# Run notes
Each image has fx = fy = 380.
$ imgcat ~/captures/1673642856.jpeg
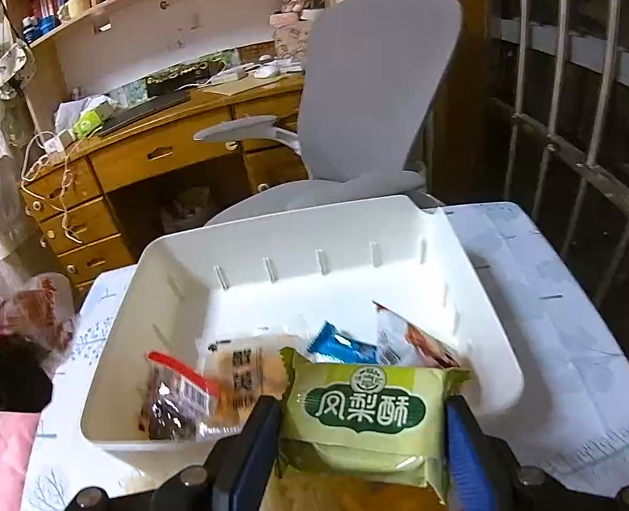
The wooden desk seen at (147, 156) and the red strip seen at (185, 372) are 97.5 centimetres apart.
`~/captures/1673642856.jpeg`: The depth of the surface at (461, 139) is 80.9 centimetres.
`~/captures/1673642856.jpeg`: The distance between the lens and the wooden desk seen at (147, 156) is 106.1 centimetres.
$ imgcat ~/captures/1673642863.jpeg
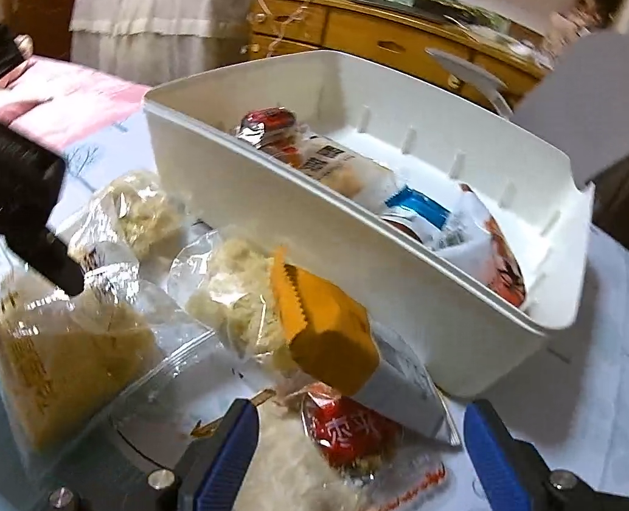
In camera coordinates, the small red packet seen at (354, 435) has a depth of 15.1 centimetres.
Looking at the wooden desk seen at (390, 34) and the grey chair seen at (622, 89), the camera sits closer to the grey chair.
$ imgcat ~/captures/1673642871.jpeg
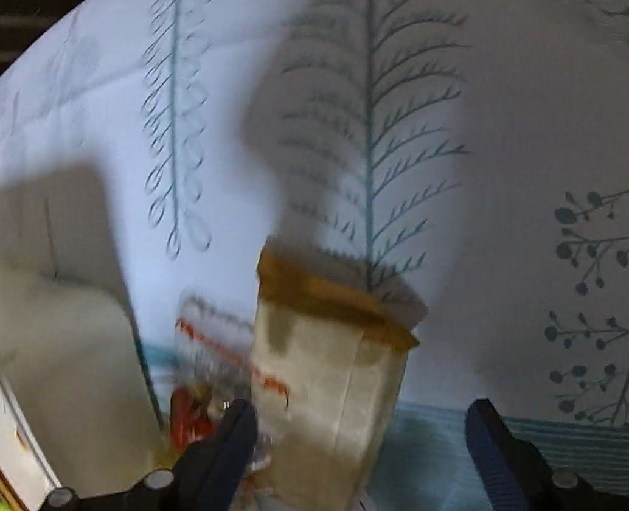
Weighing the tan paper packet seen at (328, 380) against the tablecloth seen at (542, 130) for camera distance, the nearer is the tablecloth.
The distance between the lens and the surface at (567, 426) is 11.4 centimetres.
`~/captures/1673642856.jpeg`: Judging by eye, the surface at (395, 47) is 64.8 centimetres from the camera.
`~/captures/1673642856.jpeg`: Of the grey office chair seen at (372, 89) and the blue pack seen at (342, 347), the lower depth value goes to the blue pack.
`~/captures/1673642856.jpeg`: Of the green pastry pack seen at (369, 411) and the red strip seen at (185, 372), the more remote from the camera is the red strip.
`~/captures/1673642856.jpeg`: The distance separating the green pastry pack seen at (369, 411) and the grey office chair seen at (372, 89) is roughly 73.6 centimetres.
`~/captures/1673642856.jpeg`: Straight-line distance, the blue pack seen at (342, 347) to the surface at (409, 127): 48.0 centimetres.
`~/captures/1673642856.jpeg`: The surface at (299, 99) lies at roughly 101.0 centimetres from the camera.
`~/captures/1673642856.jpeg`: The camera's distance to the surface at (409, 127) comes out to 64.9 centimetres.
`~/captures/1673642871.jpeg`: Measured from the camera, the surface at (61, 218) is 20.0 centimetres away.
